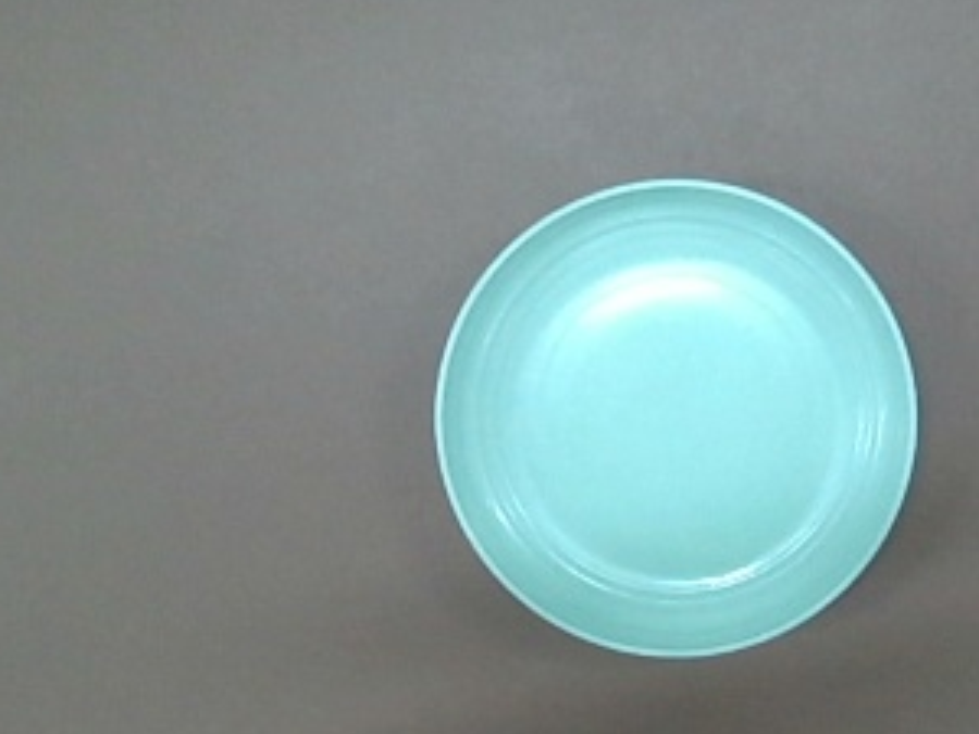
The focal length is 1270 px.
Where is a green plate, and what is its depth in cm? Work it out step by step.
Location: (673, 383)
Endpoints: (435, 417), (915, 417)
Span in the image = 915 − 435 = 480 px
True span ≈ 19.7 cm
Distance from the camera = focal length × true span / span in the image = 1270 × 19.7 / 480 = 52.1 cm
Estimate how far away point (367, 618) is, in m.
0.56
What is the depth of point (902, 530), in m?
0.55
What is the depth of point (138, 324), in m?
0.54
